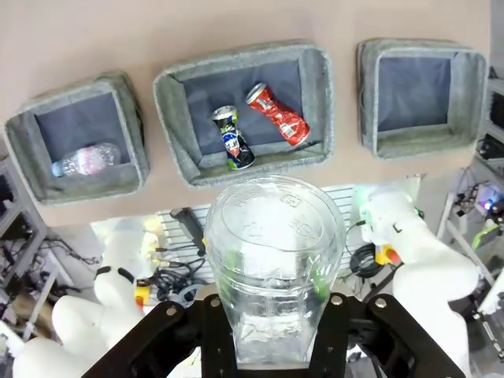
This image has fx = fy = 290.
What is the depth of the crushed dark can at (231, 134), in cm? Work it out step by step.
Actual span: about 11.9 cm
Endpoints: (221, 107), (244, 168)
Span in pixels = sqrt((244 - 221)^2 + (168 - 107)^2) = 65 px
Distance from the camera = focal length * actual span / span in pixels = 290 * 11.9 / 65 = 53.1 cm
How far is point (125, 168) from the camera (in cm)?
56.2
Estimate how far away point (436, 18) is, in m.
0.426
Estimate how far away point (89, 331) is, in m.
0.498
